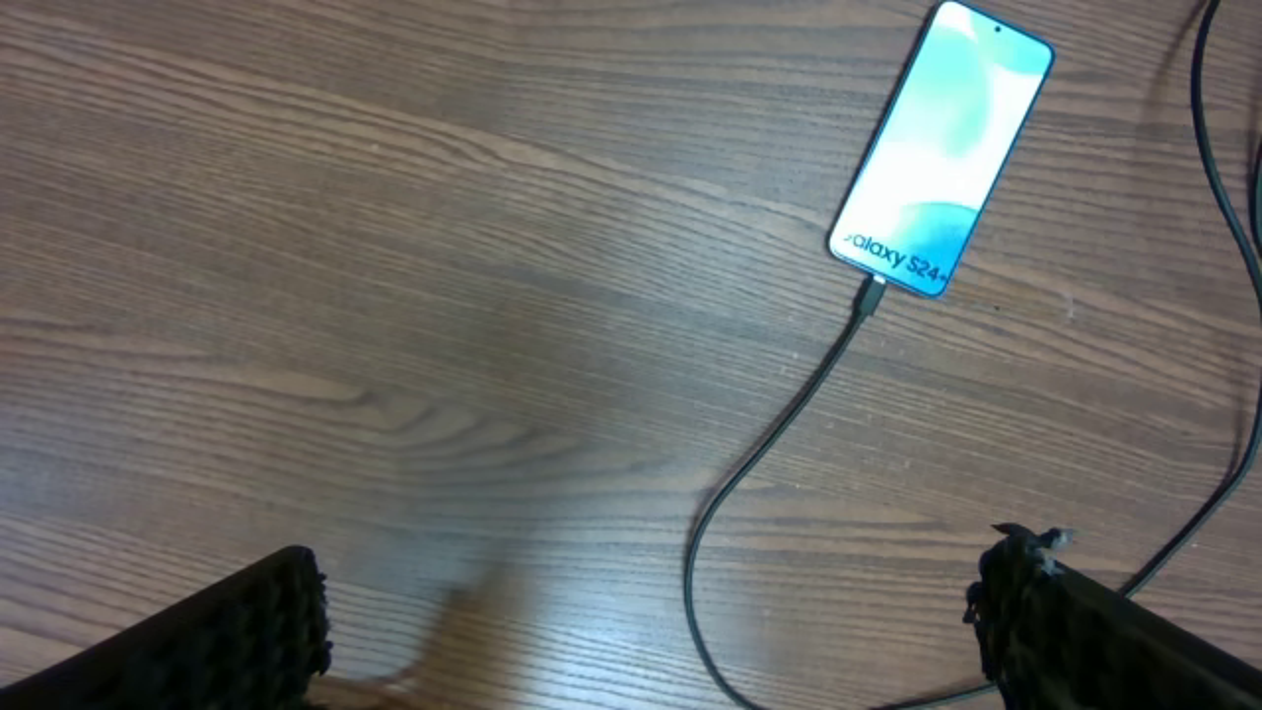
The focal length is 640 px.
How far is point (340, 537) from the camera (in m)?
0.387
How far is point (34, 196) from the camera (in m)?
0.361
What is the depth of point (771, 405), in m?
0.386
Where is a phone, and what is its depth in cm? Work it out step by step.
Pixel: (975, 77)
Endpoints: (883, 122), (998, 175)
Size in the image = √((998 - 883)² + (175 - 122)²) = 127 px
Actual size ≈ 7.4 cm
Depth = focal length × actual size / size in the image = 640 × 7.4 / 127 = 37.3 cm
